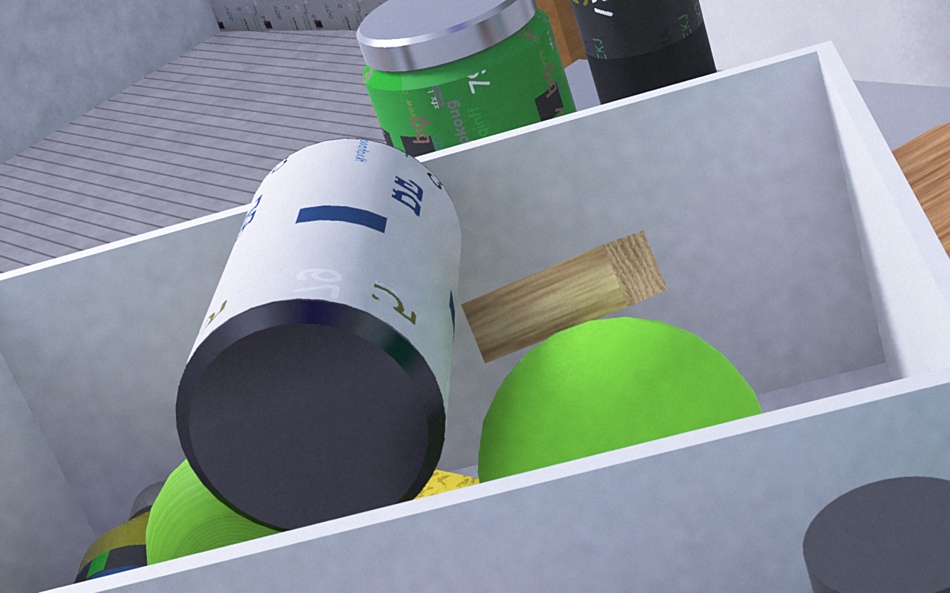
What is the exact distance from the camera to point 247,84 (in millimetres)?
4203

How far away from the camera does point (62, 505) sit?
57.3cm

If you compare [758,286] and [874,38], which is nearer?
[758,286]

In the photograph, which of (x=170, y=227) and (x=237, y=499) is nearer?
(x=237, y=499)

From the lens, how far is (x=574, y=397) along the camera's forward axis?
0.403 m

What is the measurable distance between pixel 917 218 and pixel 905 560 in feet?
0.535

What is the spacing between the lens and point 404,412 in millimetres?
389

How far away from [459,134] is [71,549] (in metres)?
0.225

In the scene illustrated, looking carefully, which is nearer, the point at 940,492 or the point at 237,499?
the point at 940,492

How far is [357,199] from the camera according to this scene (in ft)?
1.448

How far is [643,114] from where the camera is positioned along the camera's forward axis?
51.3 cm

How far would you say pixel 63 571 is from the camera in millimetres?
561

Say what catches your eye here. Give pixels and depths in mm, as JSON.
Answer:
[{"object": "block", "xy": [564, 296], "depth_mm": 438}]

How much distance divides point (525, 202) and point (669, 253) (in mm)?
51

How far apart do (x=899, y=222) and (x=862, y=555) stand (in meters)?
0.171

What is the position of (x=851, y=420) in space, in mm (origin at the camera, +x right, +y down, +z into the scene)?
(78, 26, 336)

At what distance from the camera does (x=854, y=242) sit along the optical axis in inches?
20.98

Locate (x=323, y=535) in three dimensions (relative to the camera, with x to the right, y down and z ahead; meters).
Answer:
(-0.033, 0.052, 0.352)
